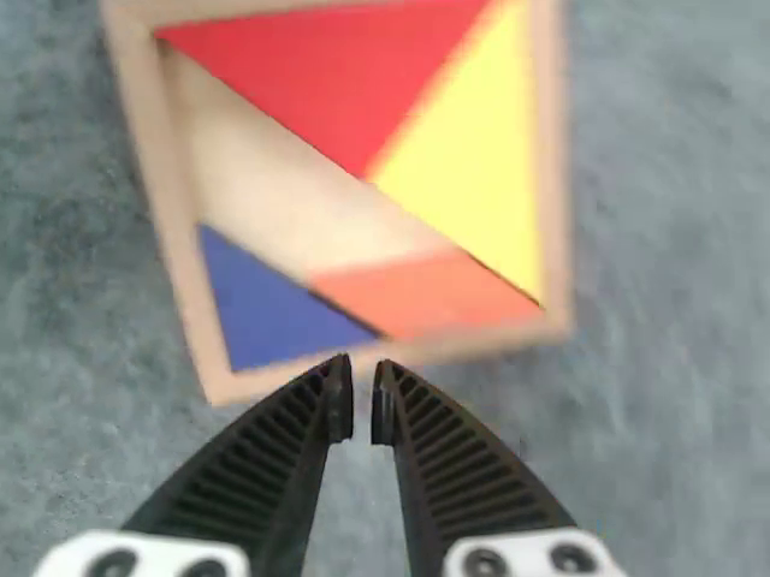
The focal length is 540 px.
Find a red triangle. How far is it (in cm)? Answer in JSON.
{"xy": [338, 72], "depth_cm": 15.1}
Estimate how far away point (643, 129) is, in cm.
17.8
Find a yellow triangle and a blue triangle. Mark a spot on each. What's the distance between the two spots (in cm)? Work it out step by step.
Yellow triangle: at (458, 162), depth: about 16.4 cm
Blue triangle: at (273, 321), depth: about 17.0 cm
Difference across the image: about 7.5 cm
Depth difference = 17.0 - 16.4 = 0.6 cm
Straight-line distance = sqrt(difference across the image^2 + depth difference^2) = sqrt(7.5^2 + 0.6^2) = 7.5 cm
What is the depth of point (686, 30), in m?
0.171
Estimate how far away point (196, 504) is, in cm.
8.5
